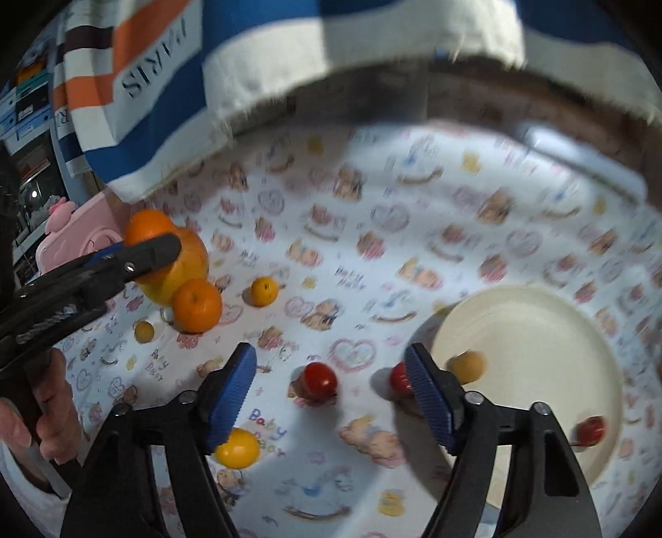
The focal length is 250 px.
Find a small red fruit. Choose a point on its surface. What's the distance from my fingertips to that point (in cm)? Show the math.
Where the fingertips would meet: at (333, 349), depth ≈ 12.9 cm
Small red fruit: at (317, 378), depth ≈ 16.0 cm
Ahead = object depth - fingertip depth = 16.0 - 12.9 = 3.1 cm
Right of the fingertips ≈ -1.0 cm
Down from the fingertips ≈ 3.0 cm
Straight-line distance = √(ahead² + right² + down²) = √(3.1² + (-1.0)² + 3.0²) = 4.4 cm
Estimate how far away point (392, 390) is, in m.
0.165
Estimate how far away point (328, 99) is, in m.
0.270
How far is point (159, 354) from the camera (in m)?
0.202
